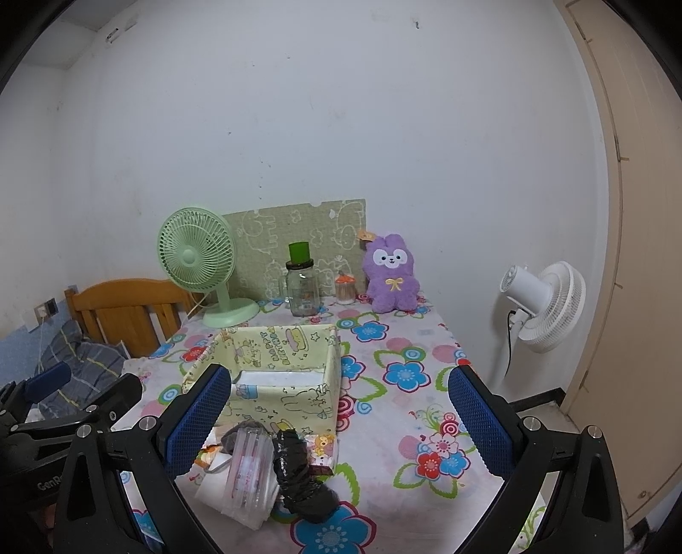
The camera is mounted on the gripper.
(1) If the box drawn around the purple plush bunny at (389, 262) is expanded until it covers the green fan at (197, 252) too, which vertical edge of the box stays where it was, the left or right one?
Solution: right
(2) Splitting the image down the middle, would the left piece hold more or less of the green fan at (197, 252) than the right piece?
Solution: more
